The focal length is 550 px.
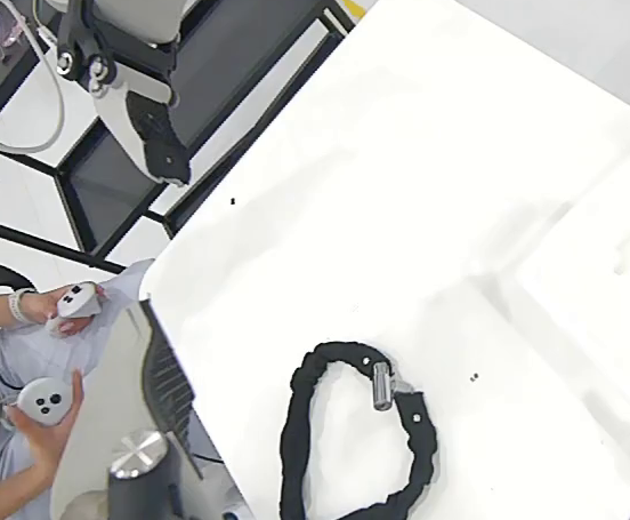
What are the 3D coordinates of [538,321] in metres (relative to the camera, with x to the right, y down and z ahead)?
(0.211, 0.059, 0.498)

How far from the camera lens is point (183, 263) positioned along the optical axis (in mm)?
818

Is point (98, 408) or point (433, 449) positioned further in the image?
point (433, 449)

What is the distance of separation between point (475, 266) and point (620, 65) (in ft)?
2.692

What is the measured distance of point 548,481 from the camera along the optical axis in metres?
0.451

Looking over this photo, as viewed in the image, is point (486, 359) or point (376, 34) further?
point (376, 34)

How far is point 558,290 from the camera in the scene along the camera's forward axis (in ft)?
1.499

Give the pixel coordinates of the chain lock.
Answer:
[354, 455]

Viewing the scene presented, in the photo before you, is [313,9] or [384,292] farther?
[313,9]

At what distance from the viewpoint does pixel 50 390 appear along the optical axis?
0.992 m

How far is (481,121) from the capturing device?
599 mm

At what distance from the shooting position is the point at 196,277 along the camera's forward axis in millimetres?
794

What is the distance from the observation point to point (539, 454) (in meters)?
0.462

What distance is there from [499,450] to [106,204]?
3.541ft

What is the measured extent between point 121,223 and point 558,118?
972mm

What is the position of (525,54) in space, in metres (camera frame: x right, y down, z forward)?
(0.232, -0.237, 0.585)

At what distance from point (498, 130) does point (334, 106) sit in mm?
241

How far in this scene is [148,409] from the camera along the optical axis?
107mm
